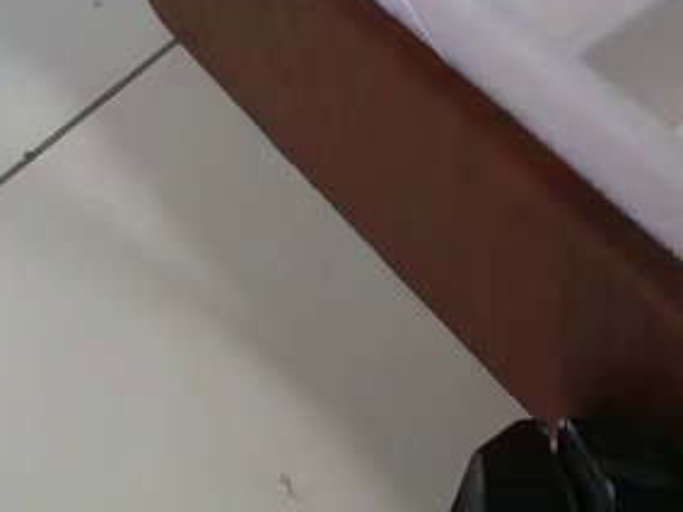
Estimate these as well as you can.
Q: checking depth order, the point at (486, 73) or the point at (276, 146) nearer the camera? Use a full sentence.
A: The point at (486, 73) and the point at (276, 146) differ in depth, and the closer of them is the point at (486, 73).
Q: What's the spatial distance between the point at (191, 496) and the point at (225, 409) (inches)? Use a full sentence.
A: The straight-line distance between the point at (191, 496) and the point at (225, 409) is 0.5 inches.
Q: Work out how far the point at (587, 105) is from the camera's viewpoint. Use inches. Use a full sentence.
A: The depth of the point at (587, 105) is 3.0 inches.
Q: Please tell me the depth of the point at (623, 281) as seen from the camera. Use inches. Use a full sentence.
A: The point at (623, 281) appears at a camera distance of 2.9 inches.
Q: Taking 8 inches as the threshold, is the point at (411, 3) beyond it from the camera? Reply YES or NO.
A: NO
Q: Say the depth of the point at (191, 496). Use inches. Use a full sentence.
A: The distance from the camera to the point at (191, 496) is 5.1 inches.
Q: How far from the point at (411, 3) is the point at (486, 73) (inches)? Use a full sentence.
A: The 3D distance between the point at (486, 73) and the point at (411, 3) comes to 0.4 inches.
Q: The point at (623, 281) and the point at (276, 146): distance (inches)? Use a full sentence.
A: The actual distance between the point at (623, 281) and the point at (276, 146) is close to 3.7 inches.
